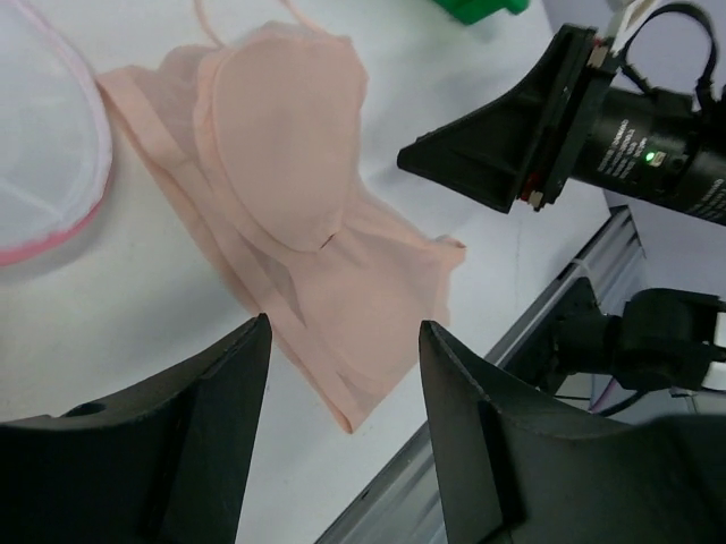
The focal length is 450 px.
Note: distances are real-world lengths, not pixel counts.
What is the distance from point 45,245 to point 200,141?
0.325 ft

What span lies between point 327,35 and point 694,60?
1.522 ft

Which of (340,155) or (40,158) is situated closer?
(40,158)

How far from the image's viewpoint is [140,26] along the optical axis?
259 mm

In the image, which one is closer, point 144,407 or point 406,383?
point 144,407

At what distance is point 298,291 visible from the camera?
1.014 feet

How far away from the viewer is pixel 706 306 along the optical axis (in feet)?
1.246

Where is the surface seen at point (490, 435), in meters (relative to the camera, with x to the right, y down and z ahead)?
(0.021, 0.026, 0.070)

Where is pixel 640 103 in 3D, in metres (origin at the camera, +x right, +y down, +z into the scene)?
(0.154, -0.095, 0.243)

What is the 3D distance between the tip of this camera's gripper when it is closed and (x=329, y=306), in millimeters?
175

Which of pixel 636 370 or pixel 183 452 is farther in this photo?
pixel 636 370

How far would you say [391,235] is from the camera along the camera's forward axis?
1.207 ft

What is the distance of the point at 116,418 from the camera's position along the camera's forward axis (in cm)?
6.8

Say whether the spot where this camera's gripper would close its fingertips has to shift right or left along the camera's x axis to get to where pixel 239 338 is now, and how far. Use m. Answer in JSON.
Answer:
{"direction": "left", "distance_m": 0.027}

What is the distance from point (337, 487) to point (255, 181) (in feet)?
0.719

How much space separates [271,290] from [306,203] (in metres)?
0.063

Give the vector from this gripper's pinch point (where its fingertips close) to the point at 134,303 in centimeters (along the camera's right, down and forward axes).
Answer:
(-12.0, -0.2, 9.6)

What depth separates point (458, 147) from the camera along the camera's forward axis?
27.0 cm

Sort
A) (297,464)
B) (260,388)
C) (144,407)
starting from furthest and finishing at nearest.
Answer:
(297,464) > (260,388) > (144,407)

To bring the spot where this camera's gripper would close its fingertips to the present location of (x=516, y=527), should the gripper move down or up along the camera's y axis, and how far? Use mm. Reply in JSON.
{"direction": "down", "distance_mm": 20}

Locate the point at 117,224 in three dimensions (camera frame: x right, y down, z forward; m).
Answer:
(-0.135, -0.028, 0.244)

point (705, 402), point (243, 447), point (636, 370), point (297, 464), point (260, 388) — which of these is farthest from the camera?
point (705, 402)

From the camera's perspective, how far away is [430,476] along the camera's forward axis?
0.367 metres

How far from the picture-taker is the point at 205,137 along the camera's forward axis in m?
0.252

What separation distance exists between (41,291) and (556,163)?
0.919 ft

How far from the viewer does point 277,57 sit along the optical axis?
26.4 centimetres

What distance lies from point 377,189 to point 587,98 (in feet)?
0.559
